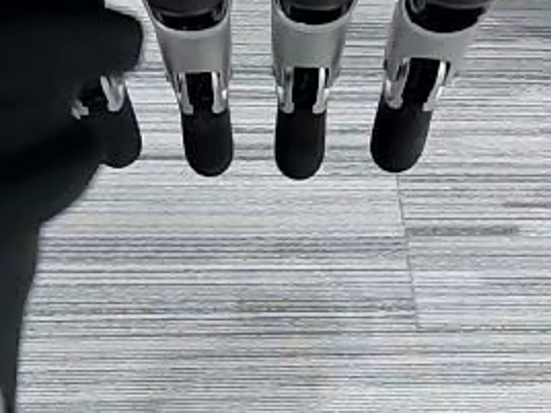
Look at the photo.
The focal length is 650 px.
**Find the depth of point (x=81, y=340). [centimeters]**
~59.6 cm

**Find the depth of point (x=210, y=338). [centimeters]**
~61.0 cm

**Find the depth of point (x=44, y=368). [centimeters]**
~57.9 cm

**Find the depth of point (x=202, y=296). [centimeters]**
~63.0 cm

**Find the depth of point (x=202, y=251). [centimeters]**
~65.5 cm

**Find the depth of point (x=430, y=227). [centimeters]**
~69.5 cm

